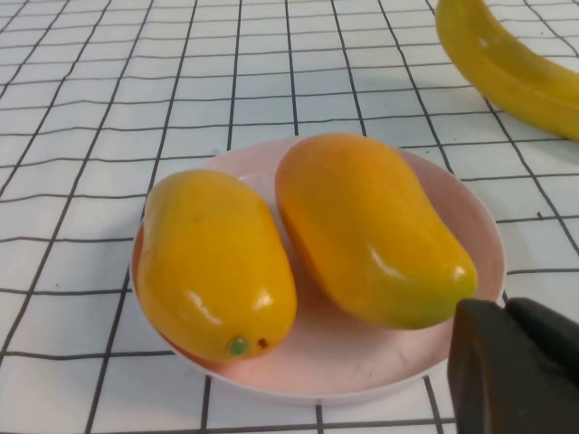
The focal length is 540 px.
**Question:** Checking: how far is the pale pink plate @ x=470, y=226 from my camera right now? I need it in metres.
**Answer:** approximately 0.281 metres

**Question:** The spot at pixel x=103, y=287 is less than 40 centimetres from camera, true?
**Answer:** yes

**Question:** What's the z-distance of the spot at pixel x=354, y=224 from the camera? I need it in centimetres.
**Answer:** approximately 22.3 centimetres

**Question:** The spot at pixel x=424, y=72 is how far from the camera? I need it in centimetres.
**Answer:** approximately 44.7 centimetres

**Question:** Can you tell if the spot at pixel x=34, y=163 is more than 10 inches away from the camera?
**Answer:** yes

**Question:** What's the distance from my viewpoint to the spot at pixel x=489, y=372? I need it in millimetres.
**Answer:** approximately 80 millimetres

